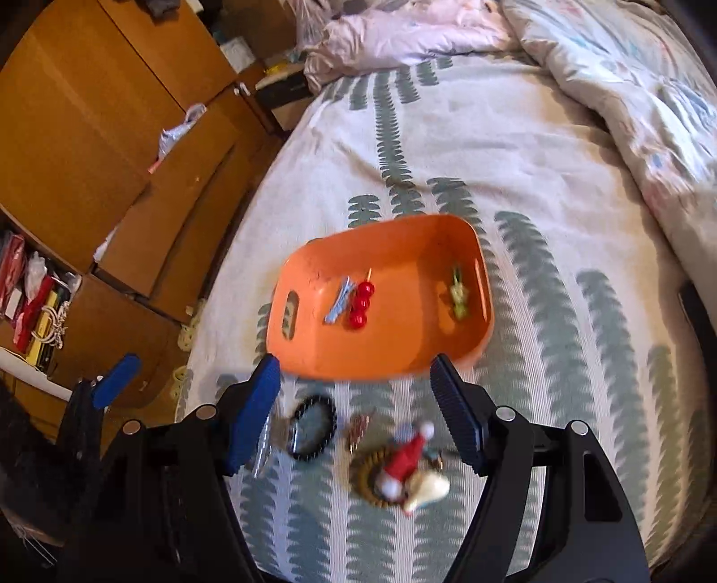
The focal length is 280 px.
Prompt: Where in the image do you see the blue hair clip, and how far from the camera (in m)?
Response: x=339, y=305, 0.312 m

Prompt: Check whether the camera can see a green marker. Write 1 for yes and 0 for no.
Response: 0

